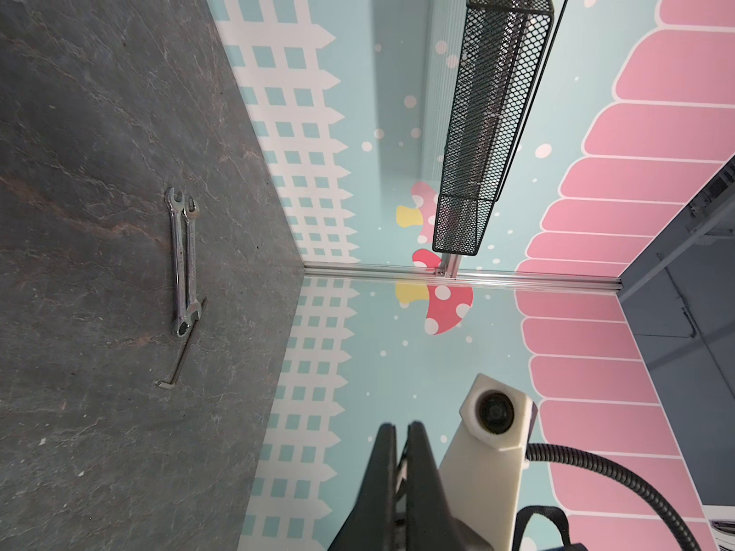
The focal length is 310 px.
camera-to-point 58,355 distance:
0.275 meters
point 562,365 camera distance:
0.761 meters
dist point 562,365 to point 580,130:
0.535 meters
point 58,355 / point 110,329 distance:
0.045 meters
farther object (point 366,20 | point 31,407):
point 366,20
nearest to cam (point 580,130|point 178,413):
point 178,413
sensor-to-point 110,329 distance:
0.319 meters
